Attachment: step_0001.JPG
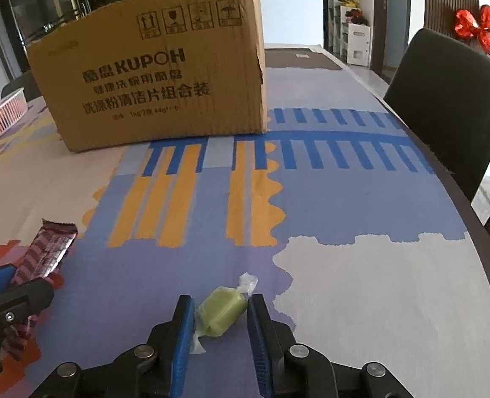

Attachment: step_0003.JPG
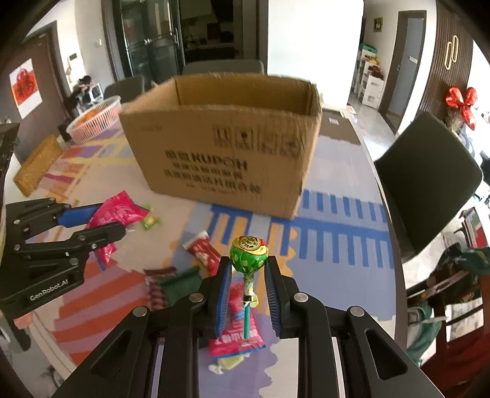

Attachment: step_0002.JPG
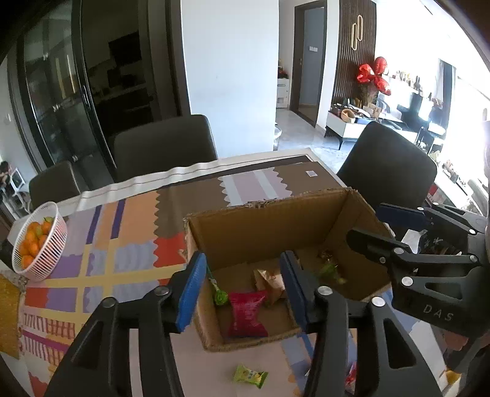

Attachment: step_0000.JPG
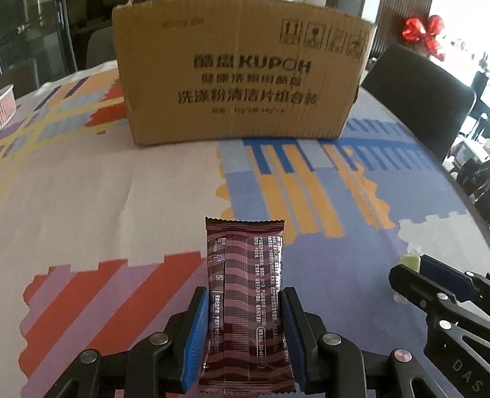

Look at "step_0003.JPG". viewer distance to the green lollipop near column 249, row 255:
10 cm
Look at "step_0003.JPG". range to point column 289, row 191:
20 cm
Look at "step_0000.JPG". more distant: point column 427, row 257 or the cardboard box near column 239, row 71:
the cardboard box near column 239, row 71
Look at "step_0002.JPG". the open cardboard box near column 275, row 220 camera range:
24 cm
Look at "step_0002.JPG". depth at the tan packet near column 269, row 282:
26 cm
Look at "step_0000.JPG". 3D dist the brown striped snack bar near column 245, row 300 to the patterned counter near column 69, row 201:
19 cm
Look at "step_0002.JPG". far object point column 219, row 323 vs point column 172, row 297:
point column 219, row 323
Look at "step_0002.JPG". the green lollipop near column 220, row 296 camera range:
25 cm
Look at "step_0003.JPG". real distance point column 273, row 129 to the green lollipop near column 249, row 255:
10 cm
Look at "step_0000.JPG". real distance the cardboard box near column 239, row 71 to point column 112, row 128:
18 cm
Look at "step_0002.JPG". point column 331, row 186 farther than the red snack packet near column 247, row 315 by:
23 cm
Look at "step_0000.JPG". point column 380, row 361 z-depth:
6 cm
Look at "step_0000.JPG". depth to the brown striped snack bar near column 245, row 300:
11 cm
